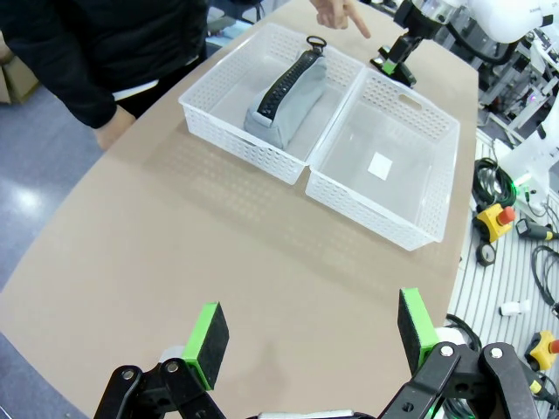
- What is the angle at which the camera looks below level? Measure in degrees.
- ~62°
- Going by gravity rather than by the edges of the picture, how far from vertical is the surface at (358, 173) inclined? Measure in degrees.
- ~89°
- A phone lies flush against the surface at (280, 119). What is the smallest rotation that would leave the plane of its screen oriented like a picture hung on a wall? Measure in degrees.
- ~22°
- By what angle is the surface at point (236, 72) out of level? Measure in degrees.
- ~82°
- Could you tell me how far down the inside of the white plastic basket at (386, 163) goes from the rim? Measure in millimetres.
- ~72 mm
